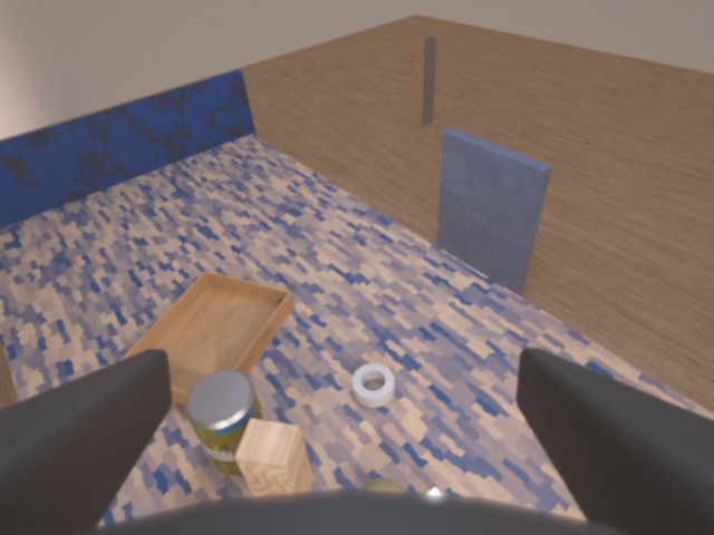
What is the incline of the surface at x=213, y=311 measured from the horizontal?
About 0°.
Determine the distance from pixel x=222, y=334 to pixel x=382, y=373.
About 26 cm.
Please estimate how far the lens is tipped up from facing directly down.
About 49°.
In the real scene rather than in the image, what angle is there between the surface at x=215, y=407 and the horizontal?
About 0°.
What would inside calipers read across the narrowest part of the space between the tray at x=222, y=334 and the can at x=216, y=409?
About 2 cm.
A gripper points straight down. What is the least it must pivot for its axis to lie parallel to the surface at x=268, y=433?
About 90°.
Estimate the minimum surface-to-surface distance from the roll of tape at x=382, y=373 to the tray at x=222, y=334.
About 15 cm.
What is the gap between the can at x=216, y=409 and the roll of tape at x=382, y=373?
About 11 cm.
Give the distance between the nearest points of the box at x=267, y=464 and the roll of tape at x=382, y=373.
About 11 cm.
